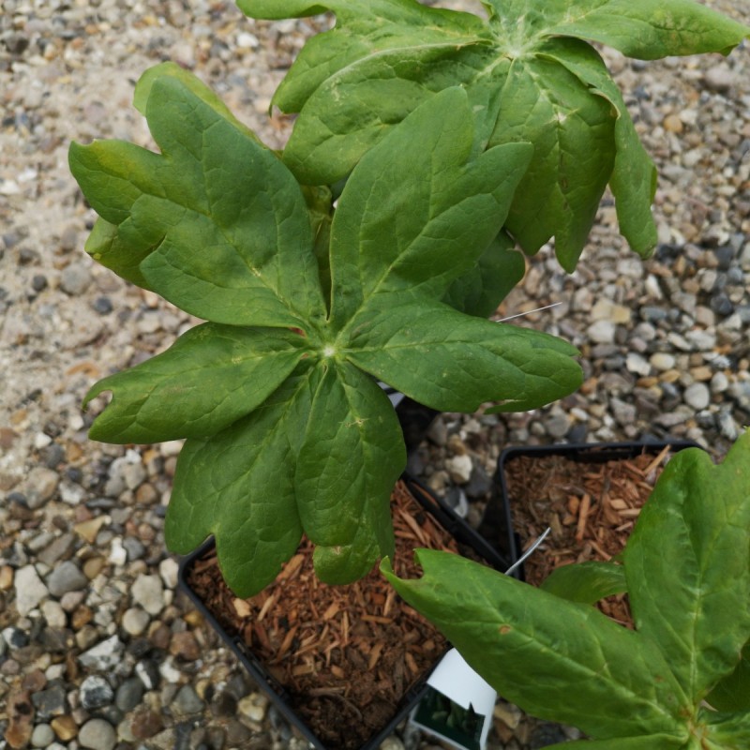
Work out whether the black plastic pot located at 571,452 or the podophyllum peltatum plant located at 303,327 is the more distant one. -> the black plastic pot
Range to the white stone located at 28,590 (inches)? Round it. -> ~23 inches
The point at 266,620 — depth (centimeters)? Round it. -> ~54 centimeters
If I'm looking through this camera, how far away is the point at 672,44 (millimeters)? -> ~410 millimeters
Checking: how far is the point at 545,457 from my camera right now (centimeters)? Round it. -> ~57 centimeters
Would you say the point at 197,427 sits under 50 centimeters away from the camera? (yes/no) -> yes
